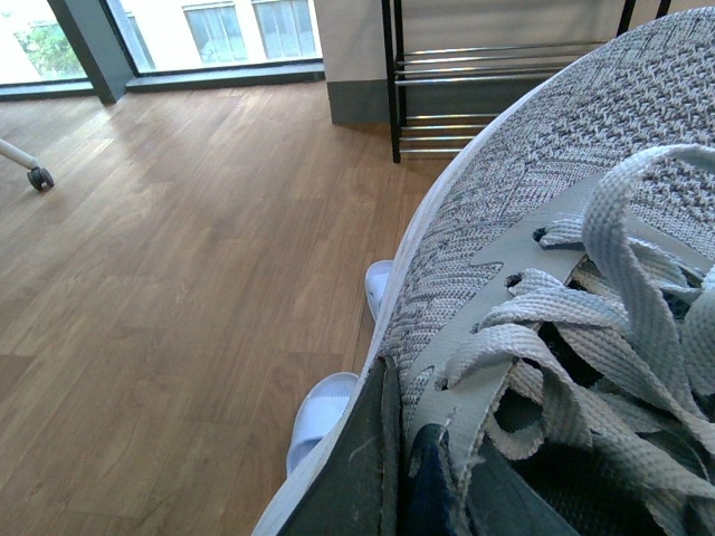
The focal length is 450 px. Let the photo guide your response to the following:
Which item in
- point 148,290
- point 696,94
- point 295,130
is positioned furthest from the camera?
point 295,130

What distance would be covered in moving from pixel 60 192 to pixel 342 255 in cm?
85.9

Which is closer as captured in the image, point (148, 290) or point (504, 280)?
point (504, 280)

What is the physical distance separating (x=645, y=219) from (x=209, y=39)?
1.747 m

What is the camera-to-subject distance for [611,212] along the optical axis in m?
0.075

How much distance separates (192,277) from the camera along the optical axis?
863 millimetres

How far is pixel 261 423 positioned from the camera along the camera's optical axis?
627mm

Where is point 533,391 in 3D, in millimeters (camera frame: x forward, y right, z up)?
(79, 32, -21)

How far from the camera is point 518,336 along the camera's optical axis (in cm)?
7.5

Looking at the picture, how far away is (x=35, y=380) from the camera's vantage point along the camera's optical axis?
738 mm

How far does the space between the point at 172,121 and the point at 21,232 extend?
0.604 m

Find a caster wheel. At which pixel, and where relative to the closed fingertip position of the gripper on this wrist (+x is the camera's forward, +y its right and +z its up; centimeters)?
(39, 178), offset (109.5, -86.9, 27.9)

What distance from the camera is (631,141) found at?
12.3cm

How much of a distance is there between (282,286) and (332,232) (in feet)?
0.546

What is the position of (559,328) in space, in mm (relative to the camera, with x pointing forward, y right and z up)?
(83, 38, -10)

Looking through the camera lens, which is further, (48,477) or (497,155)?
(48,477)

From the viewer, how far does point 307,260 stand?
85.7 cm

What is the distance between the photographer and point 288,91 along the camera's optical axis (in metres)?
1.553
